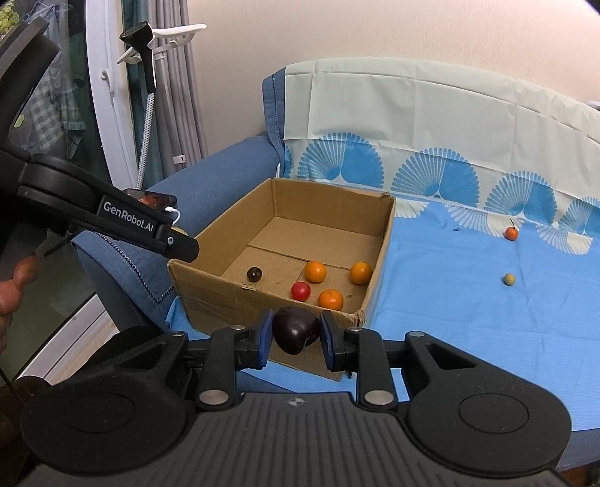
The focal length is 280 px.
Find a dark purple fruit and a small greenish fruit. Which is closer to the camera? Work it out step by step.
Dark purple fruit: at (294, 329), depth: about 12.4 cm
Small greenish fruit: at (509, 279), depth: about 46.1 cm
Compare the depths: 12.4 < 46.1
Answer: dark purple fruit
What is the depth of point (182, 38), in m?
0.635
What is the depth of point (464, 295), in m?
0.464
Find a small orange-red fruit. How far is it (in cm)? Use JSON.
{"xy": [511, 233], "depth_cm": 57.3}
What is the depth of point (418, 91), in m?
0.645
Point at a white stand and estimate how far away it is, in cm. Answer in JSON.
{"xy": [181, 30], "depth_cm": 60.1}
